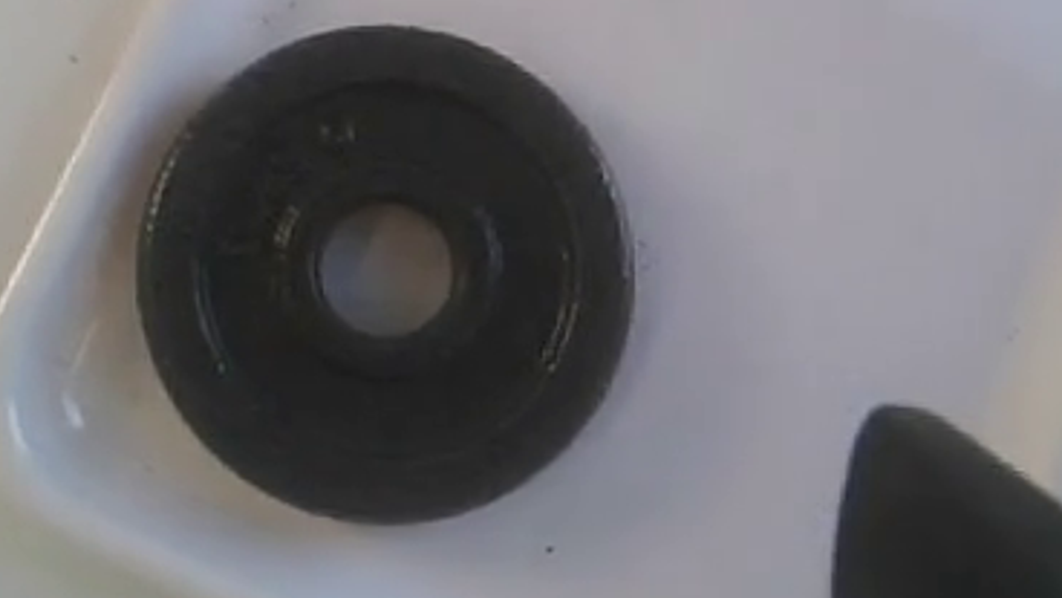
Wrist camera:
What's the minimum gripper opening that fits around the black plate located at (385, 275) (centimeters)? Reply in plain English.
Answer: The real width of the black plate located at (385, 275) is roughly 8.9 centimeters.
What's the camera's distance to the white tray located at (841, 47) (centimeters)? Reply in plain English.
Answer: The z-distance from the camera to the white tray located at (841, 47) is 28.5 centimeters.
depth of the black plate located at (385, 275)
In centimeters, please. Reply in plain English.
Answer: From the lens, the black plate located at (385, 275) is about 27.0 centimeters away.
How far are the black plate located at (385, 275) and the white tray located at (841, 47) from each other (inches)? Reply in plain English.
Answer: The distance separating the black plate located at (385, 275) and the white tray located at (841, 47) is roughly 4.0 inches.
